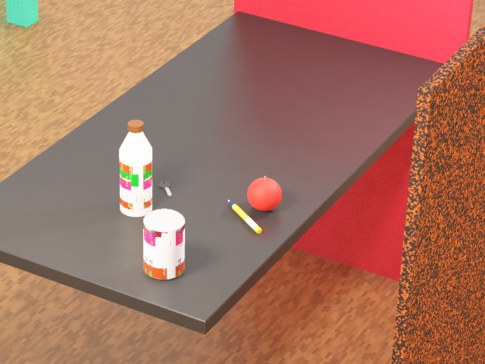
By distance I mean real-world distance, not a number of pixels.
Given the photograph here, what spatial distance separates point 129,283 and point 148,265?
47mm

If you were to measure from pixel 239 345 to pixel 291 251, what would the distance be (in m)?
0.437

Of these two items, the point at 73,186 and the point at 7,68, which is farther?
the point at 7,68

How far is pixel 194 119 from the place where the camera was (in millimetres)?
3313

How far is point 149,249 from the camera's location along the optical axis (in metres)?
2.755

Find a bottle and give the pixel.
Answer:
(136, 172)

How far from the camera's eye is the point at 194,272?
280.7 centimetres

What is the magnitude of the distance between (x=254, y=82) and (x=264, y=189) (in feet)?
1.854

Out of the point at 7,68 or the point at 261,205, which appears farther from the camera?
the point at 7,68

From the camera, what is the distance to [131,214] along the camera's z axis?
9.724ft

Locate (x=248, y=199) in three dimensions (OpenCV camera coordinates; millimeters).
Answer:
(11, 35, 3033)

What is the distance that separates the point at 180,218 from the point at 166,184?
1.037 ft

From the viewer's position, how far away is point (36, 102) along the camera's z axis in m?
4.706

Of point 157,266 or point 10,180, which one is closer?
point 157,266

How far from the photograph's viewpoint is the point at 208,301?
8.956 ft

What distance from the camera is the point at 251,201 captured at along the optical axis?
2.975 meters

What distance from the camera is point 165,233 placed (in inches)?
107.40

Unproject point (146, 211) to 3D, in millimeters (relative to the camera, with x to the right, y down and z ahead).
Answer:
(-184, 56, 2969)
